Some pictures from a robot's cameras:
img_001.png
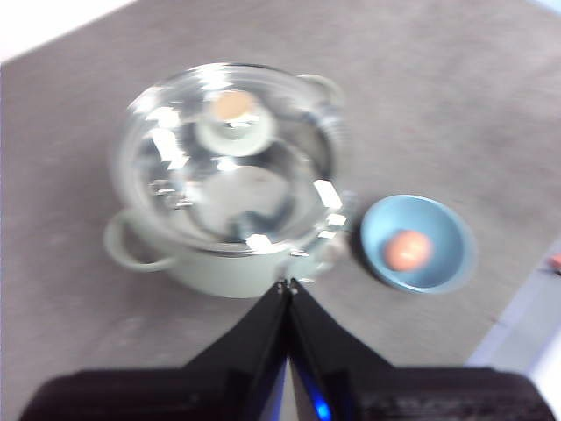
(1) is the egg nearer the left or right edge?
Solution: right
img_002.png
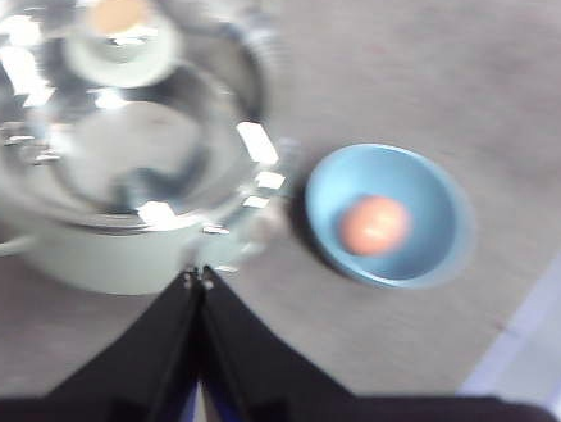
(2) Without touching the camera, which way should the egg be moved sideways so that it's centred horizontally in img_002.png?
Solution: left
